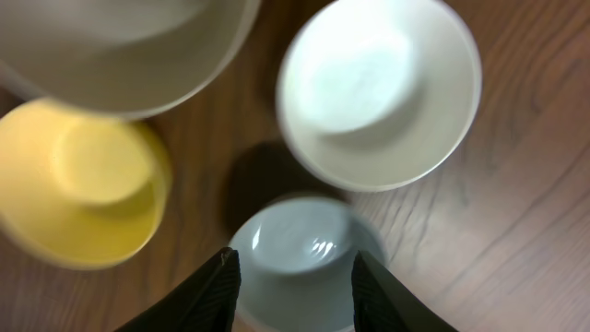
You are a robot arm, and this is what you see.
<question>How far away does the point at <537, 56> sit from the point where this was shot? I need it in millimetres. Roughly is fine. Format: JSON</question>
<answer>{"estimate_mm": 216}</answer>
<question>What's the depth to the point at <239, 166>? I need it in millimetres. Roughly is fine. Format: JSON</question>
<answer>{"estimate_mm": 241}</answer>
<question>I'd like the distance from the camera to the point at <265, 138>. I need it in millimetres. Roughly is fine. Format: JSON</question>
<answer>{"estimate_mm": 235}</answer>
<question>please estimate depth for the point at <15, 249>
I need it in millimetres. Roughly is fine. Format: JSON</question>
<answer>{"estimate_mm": 265}</answer>
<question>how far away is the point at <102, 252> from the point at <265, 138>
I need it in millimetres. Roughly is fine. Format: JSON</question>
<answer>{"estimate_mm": 153}</answer>
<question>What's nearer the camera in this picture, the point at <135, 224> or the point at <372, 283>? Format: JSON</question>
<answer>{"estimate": "point at <372, 283>"}</answer>
